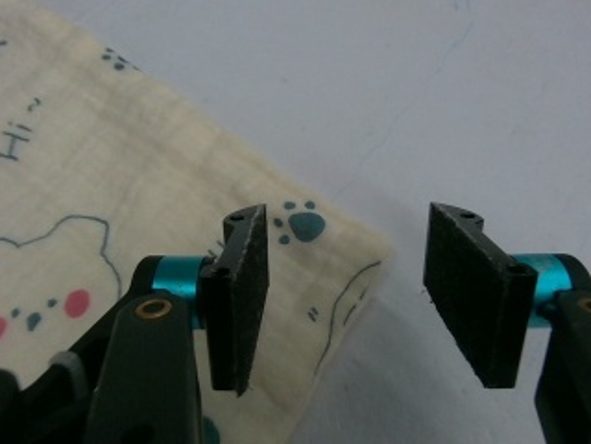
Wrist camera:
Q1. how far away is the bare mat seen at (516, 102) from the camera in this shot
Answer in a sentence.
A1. In this image, the depth of the bare mat seen at (516, 102) is roughly 15cm.

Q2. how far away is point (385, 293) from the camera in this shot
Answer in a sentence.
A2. In this image, the depth of point (385, 293) is roughly 12cm.

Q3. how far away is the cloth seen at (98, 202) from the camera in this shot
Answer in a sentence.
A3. In this image, the depth of the cloth seen at (98, 202) is roughly 13cm.

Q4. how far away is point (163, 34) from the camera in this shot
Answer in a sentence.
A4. In this image, the depth of point (163, 34) is roughly 16cm.

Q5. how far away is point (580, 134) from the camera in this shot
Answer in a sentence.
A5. In this image, the depth of point (580, 134) is roughly 14cm.

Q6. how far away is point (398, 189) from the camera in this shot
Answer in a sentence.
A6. In this image, the depth of point (398, 189) is roughly 13cm.

